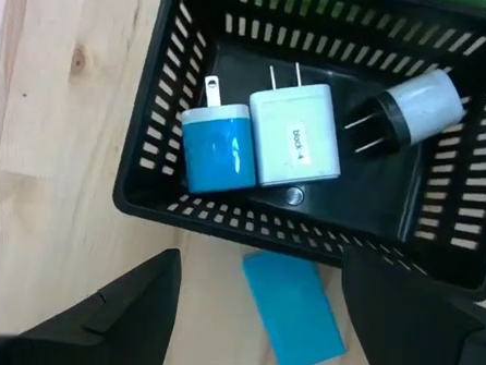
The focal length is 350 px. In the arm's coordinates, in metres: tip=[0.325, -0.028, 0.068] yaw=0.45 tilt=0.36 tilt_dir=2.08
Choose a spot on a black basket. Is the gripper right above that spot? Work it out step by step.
Black basket: pixel (469, 251)
Spot straight below the gripper: (258, 248)
Error right in the picture ≈ 0.089 m
Error up in the picture ≈ -0.003 m
Picture right, in the arm's axes = (cos(yaw), sin(yaw)) = (cos(0.45), sin(0.45)) = (0.900, 0.435)
Picture up, in the arm's axes = (-sin(yaw), cos(yaw)) = (-0.435, 0.900)
Move = error right × picture right + error up × picture up = 0.089 × (0.900, 0.435) + (-0.003) × (-0.435, 0.900) = (0.081, 0.036) m
Goal = tip + move = (0.325, -0.028) + (0.081, 0.036) = (0.406, 0.008) m
Distance to move = √(0.081² + 0.036²) = 0.089 m
Lined up (within 0.02 m)? 0.089 ≥ 0.02, so no
